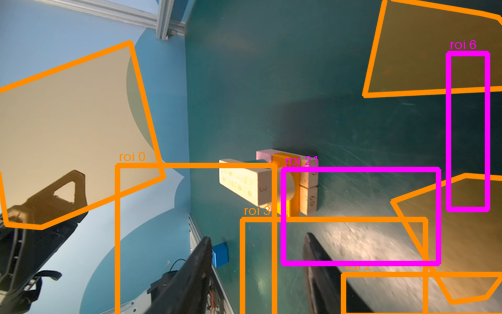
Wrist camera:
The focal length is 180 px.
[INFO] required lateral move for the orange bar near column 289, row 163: right
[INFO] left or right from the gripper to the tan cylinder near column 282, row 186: right
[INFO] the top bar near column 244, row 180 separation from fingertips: 5.6 centimeters
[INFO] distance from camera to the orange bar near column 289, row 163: 16.4 centimeters
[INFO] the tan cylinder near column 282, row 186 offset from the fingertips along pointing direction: 6.0 centimeters
